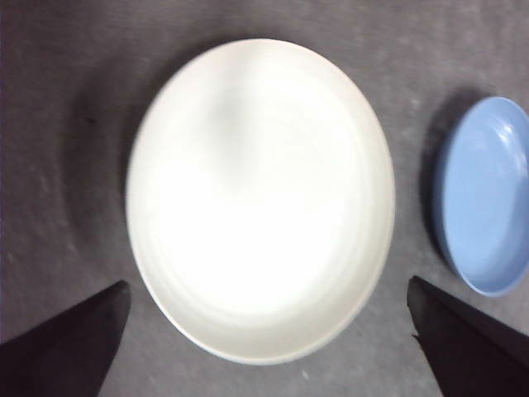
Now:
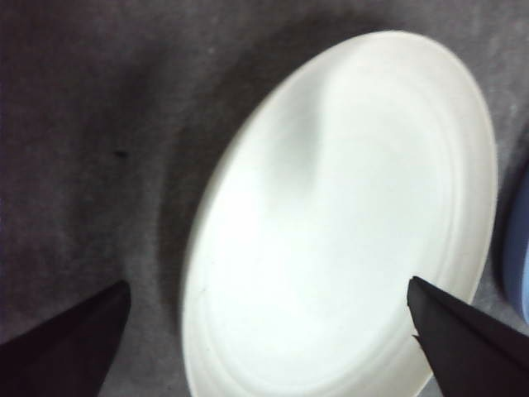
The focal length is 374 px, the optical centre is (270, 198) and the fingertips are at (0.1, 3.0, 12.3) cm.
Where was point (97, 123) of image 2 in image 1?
[76, 102]
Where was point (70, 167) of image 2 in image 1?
[60, 127]
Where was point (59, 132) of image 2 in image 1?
[53, 106]
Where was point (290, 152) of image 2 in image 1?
[221, 124]
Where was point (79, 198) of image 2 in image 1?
[66, 146]
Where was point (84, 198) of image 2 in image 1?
[69, 147]
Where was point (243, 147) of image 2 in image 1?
[177, 108]
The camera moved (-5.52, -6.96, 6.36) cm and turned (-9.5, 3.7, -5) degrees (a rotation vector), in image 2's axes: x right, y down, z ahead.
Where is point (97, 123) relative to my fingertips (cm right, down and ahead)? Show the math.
Same point in image 1: (76, 102)
Lens distortion: small
Without the rotation = (76, 102) rotated by (9.5, -3.7, 5) degrees = (43, 7)
Parallax in y = 7 − 123 = -116 px
Pixels from centre = 7 − 198 = -191 px
Depth = (focal length × move down − pixels from centre × move ahead) / parallax = (374 × (-6.96) − (-191) × 6.36) / (-116) = (-2603.04 − (-1214.76)) / (-116) = -1388.28 / (-116) = 12.0 cm
Right of the camera = (x − centre x) × depth / focal length = (97 − 270) × 12.0 / 374 = -5.6 cm
Down from the camera = (y − centre y) × depth / focal length = (123 − 198) × 12.0 / 374 = -2.4 cm
From the fingertips = (right, down, depth) − fingertips = (-5.6, -2.4, 12.0) − (0.1, 3.0, 12.3) = (-5.7, -5.4, -0.3) cm
Is that point where the fingertips would close? no
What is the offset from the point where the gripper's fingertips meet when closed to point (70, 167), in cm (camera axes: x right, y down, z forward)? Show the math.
Same point in image 1: (60, 127)
Lens distortion: small
Without the rotation = (60, 127) rotated by (9.5, -3.7, 5) degrees = (25, 34)
Parallax in y = 34 − 167 = -133 px
Pixels from centre = 34 − 198 = -164 px
Depth = (focal length × move down − pixels from centre × move ahead) / parallax = (374 × (-6.96) − (-164) × 6.36) / (-133) = (-2603.04 − (-1043.04)) / (-133) = -1560 / (-133) = 11.7 cm
Right of the camera = (x − centre x) × depth / focal length = (70 − 270) × 11.7 / 374 = -6.3 cm
Down from the camera = (y − centre y) × depth / focal length = (167 − 198) × 11.7 / 374 = -1.0 cm
From the fingertips = (right, down, depth) − fingertips = (-6.3, -1.0, 11.7) − (0.1, 3.0, 12.3) = (-6.4, -4.0, -0.6) cm
Is that point where the fingertips would close? no
